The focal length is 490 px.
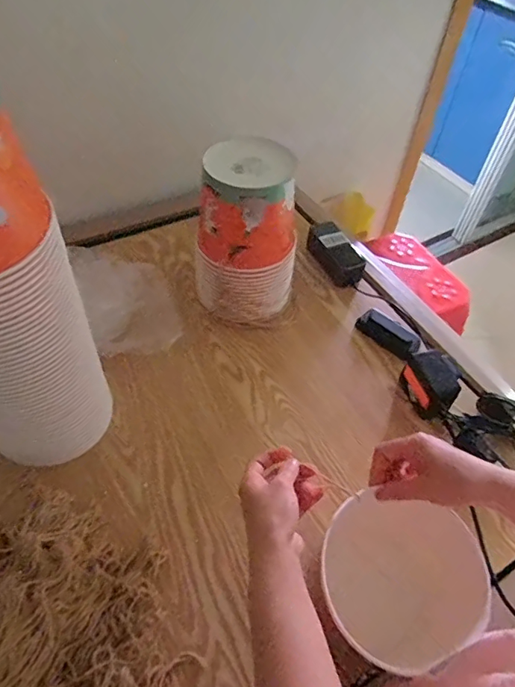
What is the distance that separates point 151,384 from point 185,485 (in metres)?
0.168

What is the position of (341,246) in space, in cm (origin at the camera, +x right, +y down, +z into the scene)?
(15.0, -17.4, 87.1)

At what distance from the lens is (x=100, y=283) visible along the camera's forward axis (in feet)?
2.465

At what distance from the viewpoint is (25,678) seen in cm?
44.7

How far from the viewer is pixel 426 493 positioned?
1.548 feet

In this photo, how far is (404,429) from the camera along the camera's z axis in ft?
2.333

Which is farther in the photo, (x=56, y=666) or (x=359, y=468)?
(x=359, y=468)

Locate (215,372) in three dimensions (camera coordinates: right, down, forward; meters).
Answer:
(-0.066, 0.045, 0.758)

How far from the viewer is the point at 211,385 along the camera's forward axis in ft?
2.437

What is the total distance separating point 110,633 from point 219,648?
0.117 m

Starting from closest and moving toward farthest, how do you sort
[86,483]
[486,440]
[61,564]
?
[61,564]
[86,483]
[486,440]

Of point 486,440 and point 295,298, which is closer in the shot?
point 486,440

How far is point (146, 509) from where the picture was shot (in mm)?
611

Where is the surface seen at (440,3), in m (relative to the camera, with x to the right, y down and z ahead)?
(0.449, -0.833, 1.193)

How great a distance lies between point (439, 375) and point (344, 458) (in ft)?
0.587

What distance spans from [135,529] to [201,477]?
107mm

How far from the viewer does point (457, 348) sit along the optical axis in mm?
814

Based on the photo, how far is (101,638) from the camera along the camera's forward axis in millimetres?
499

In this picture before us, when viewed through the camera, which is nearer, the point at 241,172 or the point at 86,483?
the point at 86,483

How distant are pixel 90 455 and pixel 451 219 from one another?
2337mm

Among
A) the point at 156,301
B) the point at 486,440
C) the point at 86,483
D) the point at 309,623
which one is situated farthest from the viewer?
the point at 156,301

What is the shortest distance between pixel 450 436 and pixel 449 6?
3.633ft

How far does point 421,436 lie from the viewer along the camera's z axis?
47.9cm
